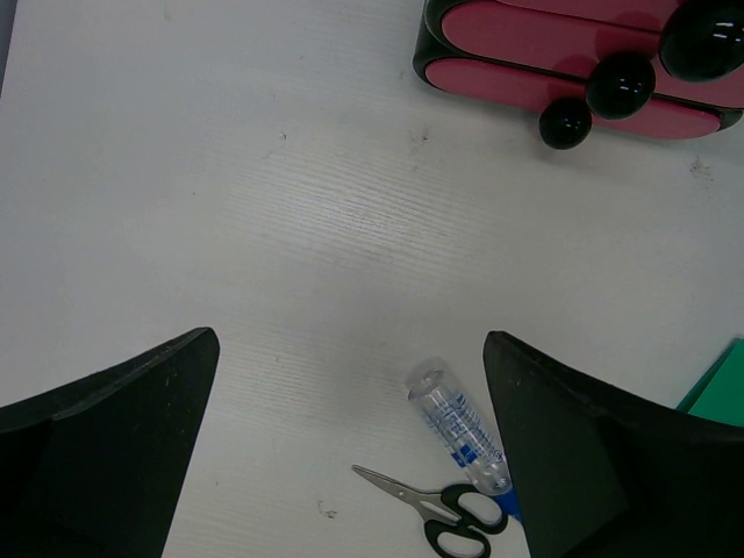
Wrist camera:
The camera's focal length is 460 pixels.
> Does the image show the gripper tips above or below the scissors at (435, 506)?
Above
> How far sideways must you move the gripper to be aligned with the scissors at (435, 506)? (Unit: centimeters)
Right by 5.5cm
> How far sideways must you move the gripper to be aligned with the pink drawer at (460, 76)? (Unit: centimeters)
Right by 6.0cm
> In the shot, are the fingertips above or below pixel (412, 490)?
Above
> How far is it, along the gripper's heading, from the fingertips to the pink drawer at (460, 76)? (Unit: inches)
7.2in
